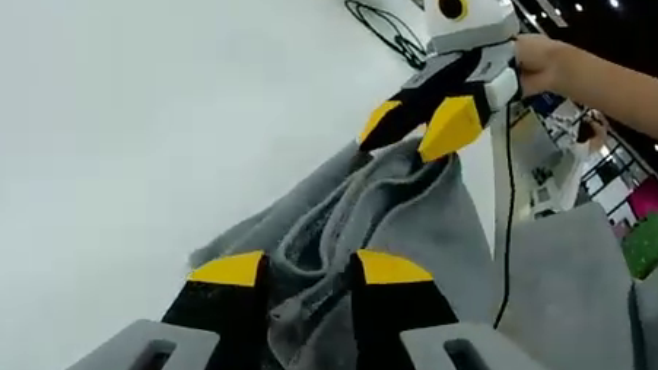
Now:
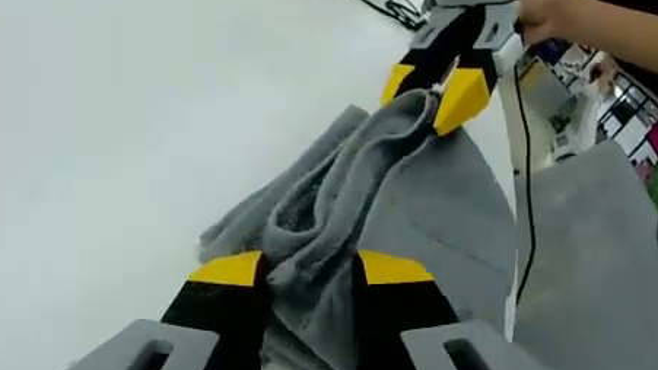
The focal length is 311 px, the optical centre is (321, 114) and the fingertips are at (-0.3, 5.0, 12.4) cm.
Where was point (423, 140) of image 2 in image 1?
[423, 191]
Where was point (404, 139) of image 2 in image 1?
[405, 185]
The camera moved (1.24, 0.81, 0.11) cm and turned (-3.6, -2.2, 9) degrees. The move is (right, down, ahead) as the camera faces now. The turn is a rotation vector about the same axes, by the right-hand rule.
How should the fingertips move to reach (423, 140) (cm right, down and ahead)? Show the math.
In image 1: (423, 191)
Lens distortion: small
Corrected for the turn = (423, 191) rotated by (3.6, 2.2, -9) degrees = (444, 154)
Parallax in x = 444 - 423 = 21 px
Pixels from centre = 444 - 321 = 123 px
Depth = (focal length · move right - pixels from centre · move ahead) / parallax = (311 · 1.24 - 123 · 0.11) / 21 = (385.64 - 13.53) / 21 = 372.11 / 21 = 17.7 cm
Right of the camera ≈ 6.1 cm
Down from the camera ≈ 1.6 cm
Offset = (right, down, depth) - fingertips = (6.1, 1.6, 17.7) - (-0.3, 5.0, 12.4) = (6.4, -3.4, 5.3) cm
Between the fingers? no
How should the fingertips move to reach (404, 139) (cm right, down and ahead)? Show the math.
In image 1: (405, 185)
Lens distortion: small
Corrected for the turn = (405, 185) rotated by (3.6, 2.2, -9) degrees = (426, 151)
Parallax in x = 426 - 404 = 22 px
Pixels from centre = 426 - 321 = 105 px
Depth = (focal length · move right - pixels from centre · move ahead) / parallax = (311 · 1.24 - 105 · 0.11) / 22 = (385.64 - 11.55) / 22 = 374.09 / 22 = 17.0 cm
Right of the camera ≈ 4.7 cm
Down from the camera ≈ 1.4 cm
Offset = (right, down, depth) - fingertips = (4.7, 1.4, 17.0) - (-0.3, 5.0, 12.4) = (5.0, -3.6, 4.6) cm
Between the fingers? no
